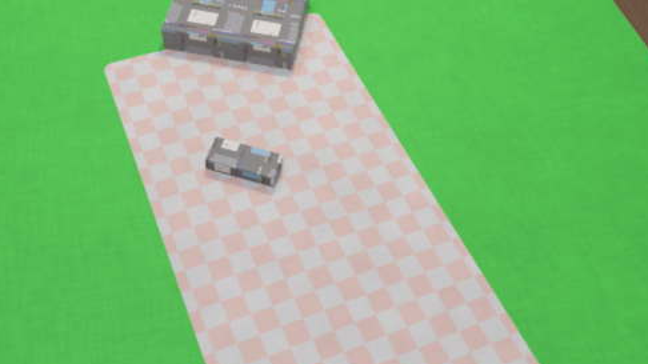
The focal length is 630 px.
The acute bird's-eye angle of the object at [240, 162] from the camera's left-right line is 15°.
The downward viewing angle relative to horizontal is 56°.
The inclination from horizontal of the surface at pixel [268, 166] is 1°.
